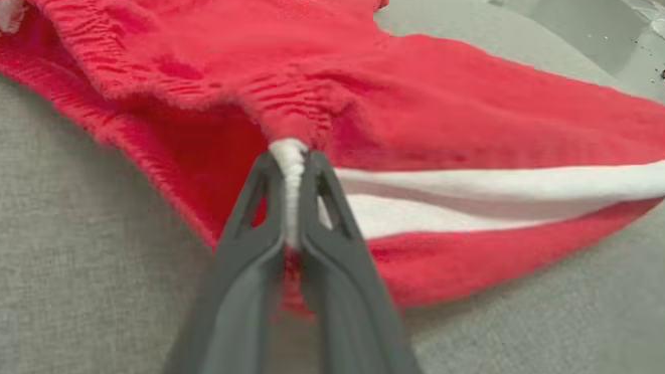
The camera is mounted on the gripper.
Q: Give an estimate of the distance between the surface at (168, 244) and the surface at (616, 38). I need it in metres.
A: 2.73
Q: Which is further off, the surface at (93, 85) or the surface at (616, 38)?
A: surface at (616, 38)
Q: Is the surface at (57, 127) less than 0.096 m away from where the picture was taken? (yes/no)
A: No
